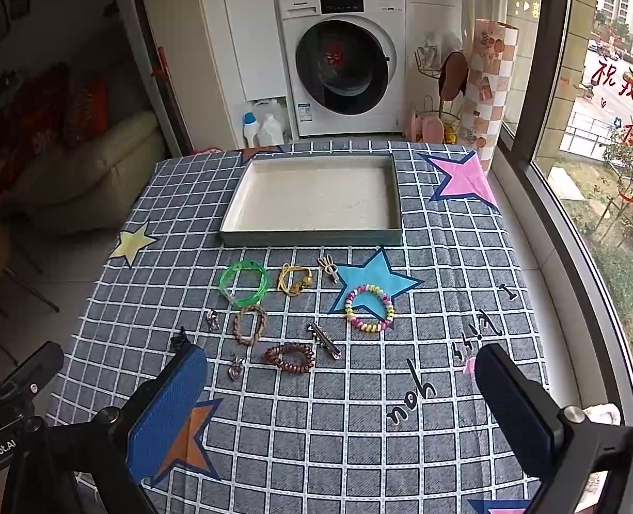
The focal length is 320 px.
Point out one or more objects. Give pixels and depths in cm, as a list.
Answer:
- washing machine [343, 65]: 127.2 cm

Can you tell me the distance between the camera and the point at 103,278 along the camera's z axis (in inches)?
20.39

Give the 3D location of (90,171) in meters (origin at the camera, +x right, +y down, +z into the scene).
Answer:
(-0.962, -0.358, 1.058)

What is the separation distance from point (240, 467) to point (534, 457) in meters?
0.345

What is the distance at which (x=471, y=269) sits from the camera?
43.3cm

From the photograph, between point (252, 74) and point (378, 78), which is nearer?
point (378, 78)

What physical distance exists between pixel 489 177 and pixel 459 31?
2.637 ft

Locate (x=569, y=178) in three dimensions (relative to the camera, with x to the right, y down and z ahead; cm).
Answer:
(104.1, -33.1, 98.0)

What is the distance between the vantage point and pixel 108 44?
116.4cm

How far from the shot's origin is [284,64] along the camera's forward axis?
1.403 m

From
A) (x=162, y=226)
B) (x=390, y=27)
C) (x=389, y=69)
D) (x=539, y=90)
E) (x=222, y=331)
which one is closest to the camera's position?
(x=222, y=331)

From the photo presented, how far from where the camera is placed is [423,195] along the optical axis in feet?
1.794

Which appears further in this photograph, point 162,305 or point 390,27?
point 390,27

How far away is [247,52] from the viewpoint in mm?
1354

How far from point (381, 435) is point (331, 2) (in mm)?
1574

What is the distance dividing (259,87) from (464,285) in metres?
1.543

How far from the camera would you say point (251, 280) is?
0.473m

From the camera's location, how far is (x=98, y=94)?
127.6 centimetres
